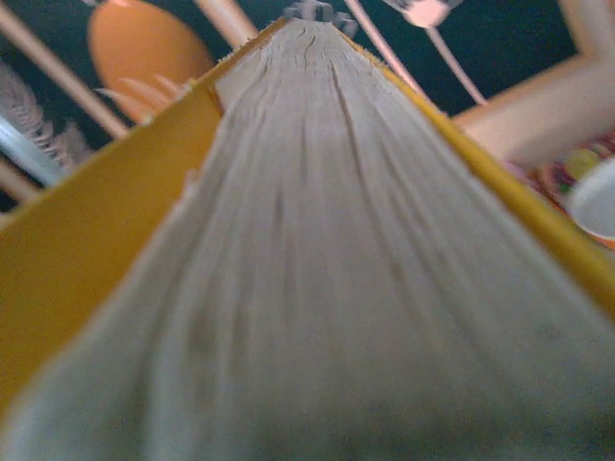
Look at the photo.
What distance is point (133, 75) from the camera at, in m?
0.632 m

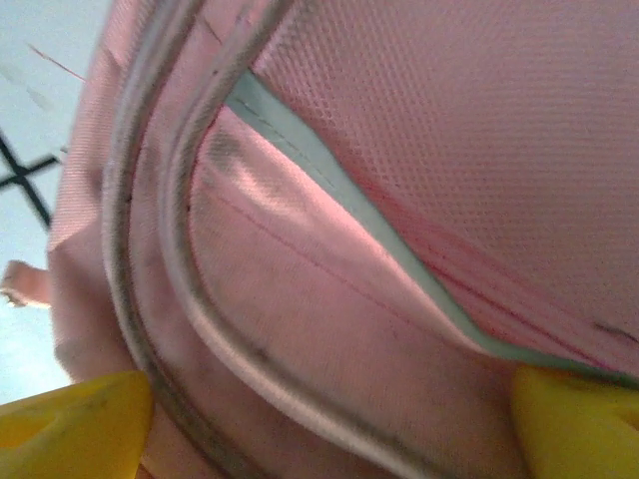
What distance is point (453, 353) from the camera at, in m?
0.093 m

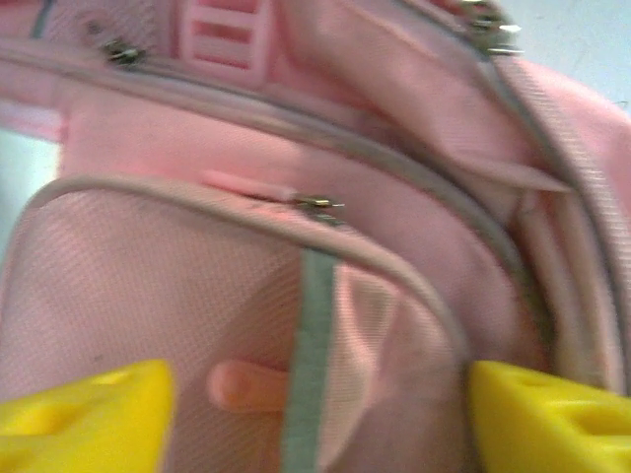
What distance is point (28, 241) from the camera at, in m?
0.110 m

